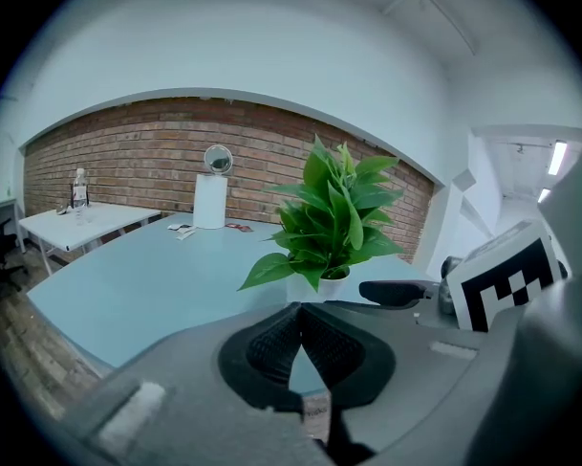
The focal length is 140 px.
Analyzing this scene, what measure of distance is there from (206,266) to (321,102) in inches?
34.46

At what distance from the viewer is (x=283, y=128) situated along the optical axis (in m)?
0.71

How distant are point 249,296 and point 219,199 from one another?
0.45 meters

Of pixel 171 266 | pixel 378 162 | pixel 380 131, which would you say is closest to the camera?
pixel 378 162

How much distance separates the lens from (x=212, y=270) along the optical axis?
0.30 meters

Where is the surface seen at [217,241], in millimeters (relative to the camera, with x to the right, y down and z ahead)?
(-244, 28, 451)

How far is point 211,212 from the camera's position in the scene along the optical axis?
0.54 meters

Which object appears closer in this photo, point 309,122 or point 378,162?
point 378,162

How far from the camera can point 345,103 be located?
60.8 cm

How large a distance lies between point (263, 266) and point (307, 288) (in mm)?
69

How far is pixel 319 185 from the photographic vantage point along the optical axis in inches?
6.52

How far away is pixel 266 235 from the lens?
0.61 meters

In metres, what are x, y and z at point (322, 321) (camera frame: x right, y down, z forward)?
(0.019, 0.054, 0.079)

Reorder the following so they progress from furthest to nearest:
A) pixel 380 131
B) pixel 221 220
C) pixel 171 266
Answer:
pixel 380 131, pixel 221 220, pixel 171 266

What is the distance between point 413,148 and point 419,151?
0.267ft

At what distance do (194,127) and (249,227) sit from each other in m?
0.65

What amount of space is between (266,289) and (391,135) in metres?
1.11

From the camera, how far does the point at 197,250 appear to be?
37.0cm

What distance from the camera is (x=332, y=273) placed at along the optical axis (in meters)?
0.19

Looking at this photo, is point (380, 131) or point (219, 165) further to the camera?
point (380, 131)

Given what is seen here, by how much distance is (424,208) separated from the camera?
1111 millimetres

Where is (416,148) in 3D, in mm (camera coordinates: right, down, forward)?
(929, -638, 773)

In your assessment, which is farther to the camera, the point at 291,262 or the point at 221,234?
the point at 221,234
